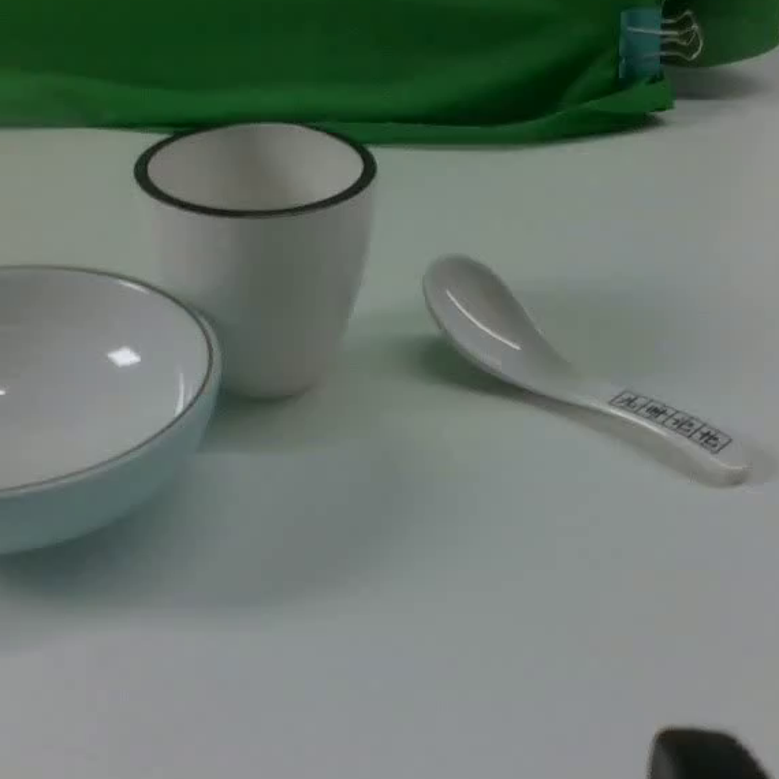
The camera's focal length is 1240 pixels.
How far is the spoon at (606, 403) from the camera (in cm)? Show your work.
Physical size: about 12.6 cm
Edges: (424, 276), (722, 484)
Size in the image = sqrt((722 - 424)^2 + (484 - 276)^2) = 363 px
Distance = focal length * physical size / size in the image = 1240 * 12.6 / 363 = 43.0 cm
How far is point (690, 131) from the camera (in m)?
0.623
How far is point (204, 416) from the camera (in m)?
0.349
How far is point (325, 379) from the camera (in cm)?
43.6
